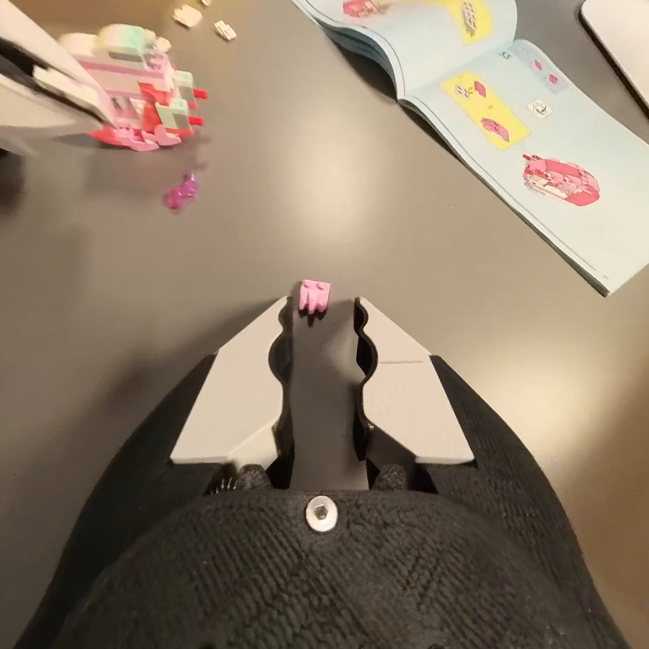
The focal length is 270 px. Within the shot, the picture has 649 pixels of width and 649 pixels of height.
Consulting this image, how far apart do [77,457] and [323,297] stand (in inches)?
5.61

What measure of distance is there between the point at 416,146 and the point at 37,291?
25.6 cm

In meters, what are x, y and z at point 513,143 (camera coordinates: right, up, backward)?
(0.136, 0.130, -0.195)

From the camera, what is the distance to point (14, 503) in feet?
0.41

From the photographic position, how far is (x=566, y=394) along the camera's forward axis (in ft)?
0.48

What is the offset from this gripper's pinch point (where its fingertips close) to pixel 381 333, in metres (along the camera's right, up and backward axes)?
(0.022, -0.017, 0.048)

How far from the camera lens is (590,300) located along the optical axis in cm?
16.2

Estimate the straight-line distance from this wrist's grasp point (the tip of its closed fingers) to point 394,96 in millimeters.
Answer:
179

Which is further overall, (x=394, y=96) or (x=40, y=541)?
(x=394, y=96)

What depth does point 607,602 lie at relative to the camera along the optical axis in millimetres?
119

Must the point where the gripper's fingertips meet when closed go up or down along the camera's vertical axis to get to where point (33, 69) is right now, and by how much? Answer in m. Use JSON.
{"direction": "up", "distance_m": 0.075}

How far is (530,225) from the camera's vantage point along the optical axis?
6.95 inches

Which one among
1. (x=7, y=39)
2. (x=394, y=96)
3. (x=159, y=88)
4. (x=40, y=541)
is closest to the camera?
(x=7, y=39)

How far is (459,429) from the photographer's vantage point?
6.9cm

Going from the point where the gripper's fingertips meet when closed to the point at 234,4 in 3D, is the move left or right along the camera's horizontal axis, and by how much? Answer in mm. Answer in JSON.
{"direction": "left", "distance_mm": 78}

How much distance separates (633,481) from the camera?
0.13 m

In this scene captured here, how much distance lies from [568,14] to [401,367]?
1.265 ft

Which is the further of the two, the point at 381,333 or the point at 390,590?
the point at 381,333

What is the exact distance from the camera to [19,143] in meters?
0.12

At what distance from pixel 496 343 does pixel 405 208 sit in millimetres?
100

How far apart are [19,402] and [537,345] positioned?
274mm

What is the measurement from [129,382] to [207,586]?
0.425 ft

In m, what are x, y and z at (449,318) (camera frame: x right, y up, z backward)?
(0.072, 0.004, -0.157)

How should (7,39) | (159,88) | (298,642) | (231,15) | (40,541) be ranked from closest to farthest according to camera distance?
(298,642)
(7,39)
(40,541)
(159,88)
(231,15)

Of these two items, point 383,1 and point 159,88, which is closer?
point 159,88

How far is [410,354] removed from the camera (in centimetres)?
9.4

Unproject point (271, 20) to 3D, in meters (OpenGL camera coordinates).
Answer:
(-0.045, 0.259, -0.232)
